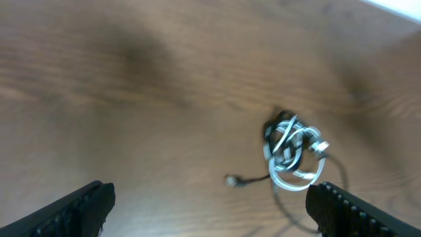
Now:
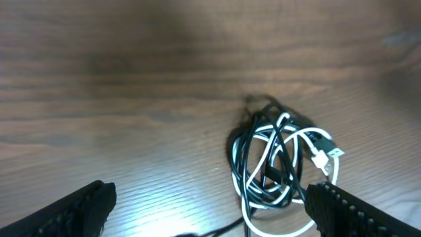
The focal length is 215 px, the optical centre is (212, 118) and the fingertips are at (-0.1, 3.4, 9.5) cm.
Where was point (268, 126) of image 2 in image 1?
[286, 122]
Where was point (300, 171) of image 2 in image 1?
[302, 154]
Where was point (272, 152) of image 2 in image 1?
[287, 138]
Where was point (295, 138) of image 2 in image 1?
[301, 132]
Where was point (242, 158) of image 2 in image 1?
[271, 137]
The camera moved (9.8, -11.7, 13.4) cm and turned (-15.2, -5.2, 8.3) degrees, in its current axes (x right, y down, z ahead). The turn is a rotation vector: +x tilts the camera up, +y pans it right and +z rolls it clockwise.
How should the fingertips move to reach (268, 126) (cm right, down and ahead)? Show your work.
Same point in image 1: (286, 122)
Lens distortion: small
Corrected for the turn = (286, 122) rotated by (15.2, 5.2, -8.3) degrees = (307, 50)
Disparity in y = 50 - 126 = -76 px
Pixels from centre = 50 - 118 = -68 px
Depth = (focal length * move down - pixels from centre * move ahead) / disparity = (215 * (-11.7) - (-68) * 13.4) / (-76) = (-2515.5 - (-911.2)) / (-76) = -1604.3 / (-76) = 21.1 cm
Right of the camera = (x - centre x) * depth / focal length = (268 - 212) * 21.1 / 215 = 5.5 cm
Down from the camera = (y - centre y) * depth / focal length = (126 - 118) * 21.1 / 215 = 0.8 cm
Offset = (right, down, depth) - fingertips = (5.5, 0.8, 21.1) - (-0.1, 3.4, 9.5) = (5.6, -2.6, 11.6) cm
Between the fingers? no
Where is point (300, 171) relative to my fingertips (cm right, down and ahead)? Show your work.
Same point in image 1: (302, 154)
Lens distortion: small
Corrected for the turn = (302, 154) rotated by (15.2, 5.2, -8.3) degrees = (326, 82)
Disparity in y = 82 - 171 = -89 px
Pixels from centre = 82 - 118 = -36 px
Depth = (focal length * move down - pixels from centre * move ahead) / disparity = (215 * (-11.7) - (-36) * 13.4) / (-89) = (-2515.5 - (-482.4)) / (-89) = -2033.1 / (-89) = 22.8 cm
Right of the camera: about 9.6 cm
Down from the camera: about 5.7 cm
Offset = (right, down, depth) - fingertips = (9.6, 5.7, 22.8) - (-0.1, 3.4, 9.5) = (9.7, 2.3, 13.3) cm
Between the fingers? no
